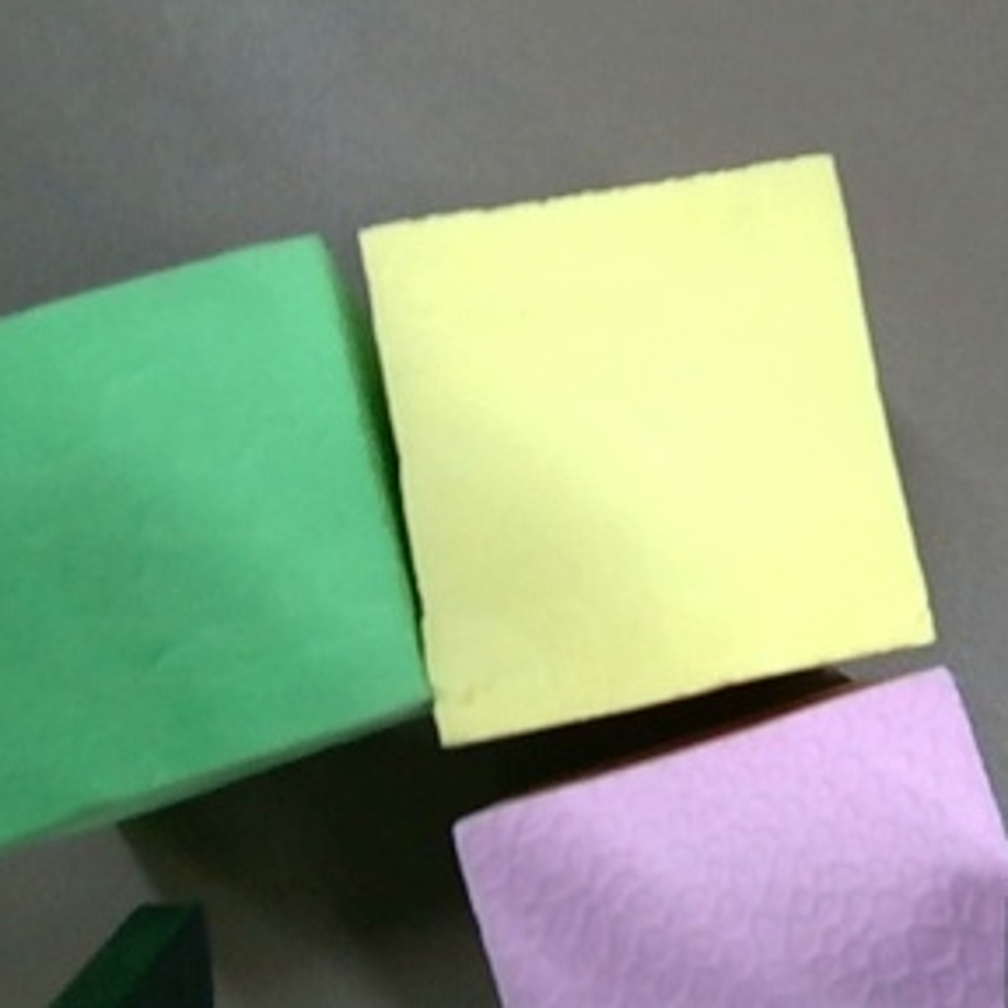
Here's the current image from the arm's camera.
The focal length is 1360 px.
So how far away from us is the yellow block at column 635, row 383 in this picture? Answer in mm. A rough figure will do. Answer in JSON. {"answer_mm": 165}
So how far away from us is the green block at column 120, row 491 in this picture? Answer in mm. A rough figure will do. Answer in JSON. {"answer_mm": 158}
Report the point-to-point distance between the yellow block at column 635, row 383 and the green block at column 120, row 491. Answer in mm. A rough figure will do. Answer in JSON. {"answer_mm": 62}
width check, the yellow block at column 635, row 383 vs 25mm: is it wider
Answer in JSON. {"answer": true}
